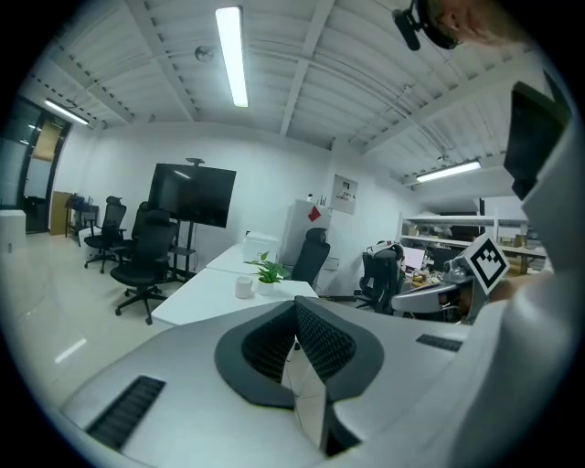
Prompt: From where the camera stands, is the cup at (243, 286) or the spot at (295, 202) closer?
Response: The cup at (243, 286)

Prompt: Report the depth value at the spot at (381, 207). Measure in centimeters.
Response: 238.5 cm

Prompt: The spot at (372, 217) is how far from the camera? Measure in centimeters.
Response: 229.0 cm

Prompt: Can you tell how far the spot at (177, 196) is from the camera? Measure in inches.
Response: 51.7 in

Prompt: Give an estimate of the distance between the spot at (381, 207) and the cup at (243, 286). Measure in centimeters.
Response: 273.0 cm

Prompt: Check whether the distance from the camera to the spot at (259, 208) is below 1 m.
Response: No

